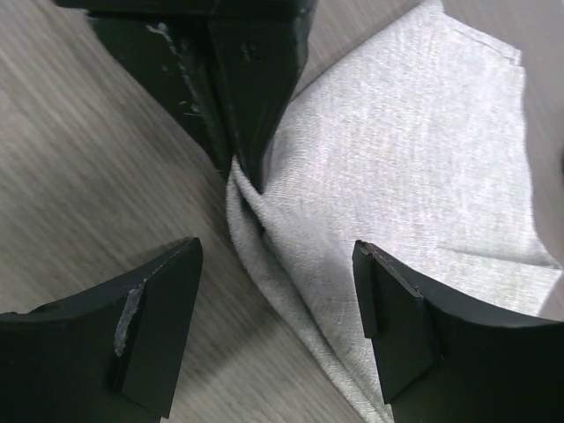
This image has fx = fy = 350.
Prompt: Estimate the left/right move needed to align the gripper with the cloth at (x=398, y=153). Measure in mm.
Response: Right by 79 mm

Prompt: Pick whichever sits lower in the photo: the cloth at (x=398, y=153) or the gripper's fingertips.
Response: The gripper's fingertips

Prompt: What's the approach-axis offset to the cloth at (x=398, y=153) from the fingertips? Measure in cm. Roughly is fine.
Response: 9 cm

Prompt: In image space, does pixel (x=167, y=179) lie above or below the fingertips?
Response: Above

